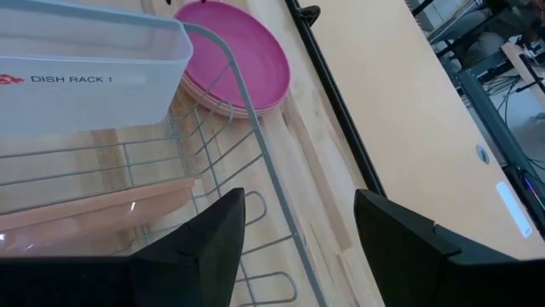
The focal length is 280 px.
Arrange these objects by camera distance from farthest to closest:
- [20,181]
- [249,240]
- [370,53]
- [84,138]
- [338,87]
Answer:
[370,53] > [338,87] > [249,240] > [84,138] > [20,181]

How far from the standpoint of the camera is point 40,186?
27.2 cm

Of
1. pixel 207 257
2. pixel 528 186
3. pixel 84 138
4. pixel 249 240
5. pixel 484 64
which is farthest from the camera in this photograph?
pixel 484 64

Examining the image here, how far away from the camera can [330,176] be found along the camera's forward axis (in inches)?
19.51

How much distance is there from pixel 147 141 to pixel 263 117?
19.3 centimetres

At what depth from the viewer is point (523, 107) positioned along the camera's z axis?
2.47 metres

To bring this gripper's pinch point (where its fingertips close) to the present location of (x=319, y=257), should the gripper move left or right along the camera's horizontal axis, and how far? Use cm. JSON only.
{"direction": "right", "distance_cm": 5.4}

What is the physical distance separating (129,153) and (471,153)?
0.99 metres

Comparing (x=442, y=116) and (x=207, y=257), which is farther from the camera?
(x=442, y=116)

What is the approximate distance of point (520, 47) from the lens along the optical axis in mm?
1962

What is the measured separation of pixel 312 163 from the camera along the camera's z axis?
486mm

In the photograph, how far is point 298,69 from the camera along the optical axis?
1.881 ft

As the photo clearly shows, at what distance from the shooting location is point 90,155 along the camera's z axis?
30.7 cm

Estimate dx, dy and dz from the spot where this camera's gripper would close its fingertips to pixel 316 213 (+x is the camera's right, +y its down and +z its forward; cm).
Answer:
(5.3, 7.5, 33.4)

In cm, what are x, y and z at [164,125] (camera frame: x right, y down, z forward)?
(-15.1, -4.0, 36.9)

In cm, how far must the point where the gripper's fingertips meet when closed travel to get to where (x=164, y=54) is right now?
23.4

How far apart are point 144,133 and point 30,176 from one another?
120 mm

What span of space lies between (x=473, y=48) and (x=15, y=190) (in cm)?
341.2

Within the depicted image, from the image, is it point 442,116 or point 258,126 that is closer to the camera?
point 258,126

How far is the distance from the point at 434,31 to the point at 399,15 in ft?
7.08

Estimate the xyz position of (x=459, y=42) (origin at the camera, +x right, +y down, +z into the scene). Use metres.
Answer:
(1.827, -1.136, 2.728)

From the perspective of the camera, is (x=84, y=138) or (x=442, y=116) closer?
(x=84, y=138)

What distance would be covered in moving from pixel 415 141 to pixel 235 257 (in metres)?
0.74

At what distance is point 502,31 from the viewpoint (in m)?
2.39

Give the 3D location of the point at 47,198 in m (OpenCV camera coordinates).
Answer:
(-0.229, 0.042, 0.271)

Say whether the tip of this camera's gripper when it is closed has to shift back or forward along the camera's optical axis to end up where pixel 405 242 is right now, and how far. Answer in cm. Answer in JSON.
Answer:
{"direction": "back", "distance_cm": 3.8}

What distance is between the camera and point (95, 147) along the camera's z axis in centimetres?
31.2
